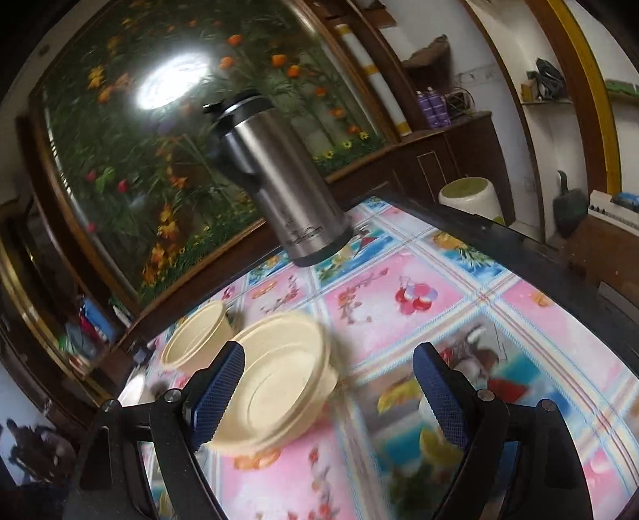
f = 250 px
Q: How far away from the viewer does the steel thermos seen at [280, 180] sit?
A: 351 mm
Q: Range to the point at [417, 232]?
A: 322 mm
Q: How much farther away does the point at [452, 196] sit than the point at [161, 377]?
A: 635 mm
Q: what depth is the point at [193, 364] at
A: 288 mm
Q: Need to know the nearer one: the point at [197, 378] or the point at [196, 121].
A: The point at [197, 378]
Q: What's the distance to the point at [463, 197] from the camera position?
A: 947 mm
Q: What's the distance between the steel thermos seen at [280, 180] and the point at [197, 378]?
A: 316 mm
